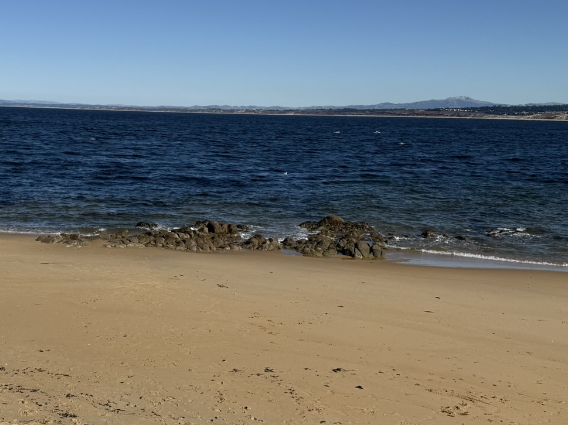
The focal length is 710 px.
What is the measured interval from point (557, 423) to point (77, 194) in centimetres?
2234

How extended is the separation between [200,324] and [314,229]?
1173 cm

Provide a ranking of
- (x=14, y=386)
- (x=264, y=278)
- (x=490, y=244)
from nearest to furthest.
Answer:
(x=14, y=386) → (x=264, y=278) → (x=490, y=244)

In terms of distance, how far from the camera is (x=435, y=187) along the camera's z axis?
34.4 metres

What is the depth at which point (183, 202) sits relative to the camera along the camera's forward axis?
26245 millimetres

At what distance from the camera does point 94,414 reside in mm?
6612

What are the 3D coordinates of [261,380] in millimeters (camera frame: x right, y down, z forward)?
(-255, 1914, 7994)

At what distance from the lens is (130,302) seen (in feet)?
35.9

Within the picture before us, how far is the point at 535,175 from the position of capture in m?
41.9

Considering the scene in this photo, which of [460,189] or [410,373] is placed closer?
[410,373]

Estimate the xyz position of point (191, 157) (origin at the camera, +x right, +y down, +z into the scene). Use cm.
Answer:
(-608, -360, 4693)

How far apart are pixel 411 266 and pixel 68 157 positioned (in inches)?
1183

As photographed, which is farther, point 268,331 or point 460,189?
point 460,189

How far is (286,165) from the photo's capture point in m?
43.9

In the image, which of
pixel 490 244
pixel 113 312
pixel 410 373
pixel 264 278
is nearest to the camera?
pixel 410 373

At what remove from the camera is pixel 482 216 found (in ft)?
85.1

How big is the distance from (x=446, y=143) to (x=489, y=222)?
2213 inches

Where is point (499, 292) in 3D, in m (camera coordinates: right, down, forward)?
(3.93, 1.54, 13.83)

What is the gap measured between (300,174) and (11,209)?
18.3 m

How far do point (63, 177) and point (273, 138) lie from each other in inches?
1850

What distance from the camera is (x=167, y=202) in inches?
1018

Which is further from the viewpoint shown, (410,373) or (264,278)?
(264,278)

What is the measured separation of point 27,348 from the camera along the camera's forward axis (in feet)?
27.3
